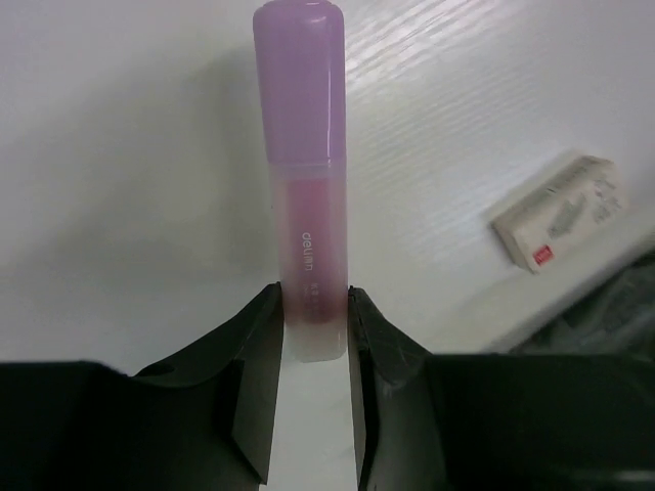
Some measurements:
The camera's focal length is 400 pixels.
> How far does the camera sit from the point at (583, 153), in millimeters? Return JSON.
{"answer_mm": 191}
> Please tell me the depth of the point at (320, 221) as seen from the camera. Report lengths in millimeters. Return JSON.
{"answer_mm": 124}
> Could you estimate how far the point at (250, 298) is from the camera, in millimeters? Return JSON.
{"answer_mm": 196}
> Estimate how far from the lens the point at (94, 233) is. Report lengths in millimeters. Return JSON.
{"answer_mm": 175}
> the point at (128, 84) vs the point at (171, 319), which is further away
Return JSON.
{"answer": "point at (171, 319)"}
